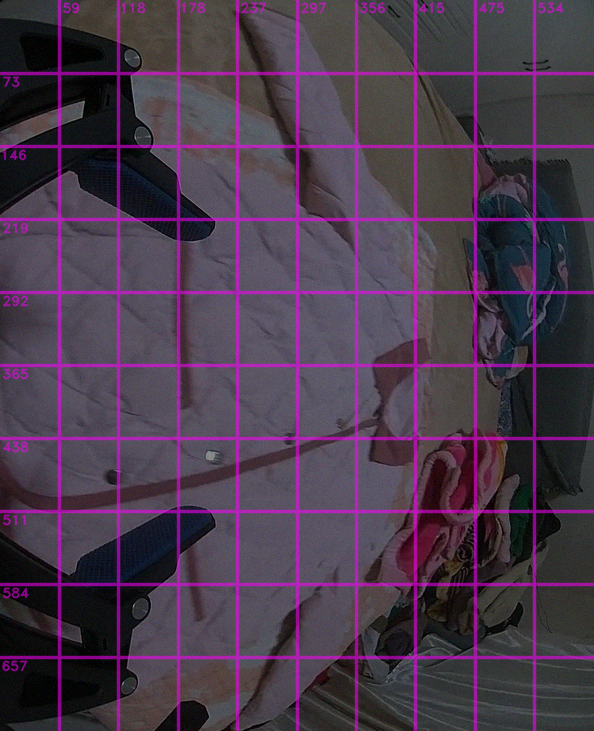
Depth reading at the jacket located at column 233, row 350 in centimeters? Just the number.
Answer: 30.0
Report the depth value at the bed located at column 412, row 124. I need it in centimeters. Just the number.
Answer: 71.2
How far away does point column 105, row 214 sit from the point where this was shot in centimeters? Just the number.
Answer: 20.0
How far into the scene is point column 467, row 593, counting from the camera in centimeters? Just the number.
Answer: 126.9
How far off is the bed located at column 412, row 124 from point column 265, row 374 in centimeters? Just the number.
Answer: 89.1
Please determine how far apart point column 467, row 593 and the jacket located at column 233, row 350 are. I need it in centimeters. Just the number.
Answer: 187.1
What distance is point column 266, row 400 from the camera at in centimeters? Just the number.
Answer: 33.3
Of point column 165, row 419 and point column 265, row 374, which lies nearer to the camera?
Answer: point column 165, row 419
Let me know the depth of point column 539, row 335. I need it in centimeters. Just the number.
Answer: 121.4
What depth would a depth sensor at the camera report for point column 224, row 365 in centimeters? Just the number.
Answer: 29.4
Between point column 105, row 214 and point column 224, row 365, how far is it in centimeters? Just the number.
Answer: 17.1
